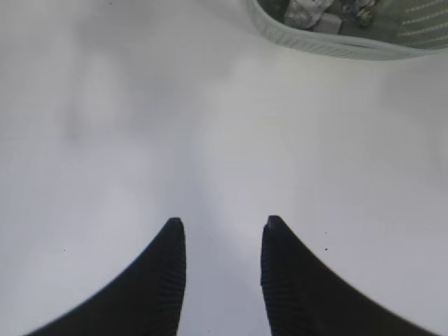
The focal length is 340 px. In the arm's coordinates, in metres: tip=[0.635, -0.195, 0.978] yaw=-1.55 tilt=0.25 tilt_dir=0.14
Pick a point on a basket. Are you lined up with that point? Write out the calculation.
Basket: at (263, 17)
Going straight down, the gripper lands at: (224, 146)
Offset right in the image ≈ 0.024 m
Offset up in the image ≈ 0.092 m
Image right, in the arm's axes = (cos(yaw), sin(yaw)) = (cos(-1.55), sin(-1.55)) = (0.021, -1.000)
Image up, in the arm's axes = (-sin(yaw), cos(yaw)) = (1.000, 0.021)
Move = offset right · image right + offset up · image up = 0.024 · (0.021, -1.000) + 0.092 · (1.000, 0.021) = (0.093, -0.022) m
Target = tip + move = (0.635, -0.195) + (0.093, -0.022) = (0.728, -0.217) m
Length of the move = √(0.093² + (-0.022)²) = 0.096 m
Lined up (within 0.02 m)? 0.096 ≥ 0.02, so no
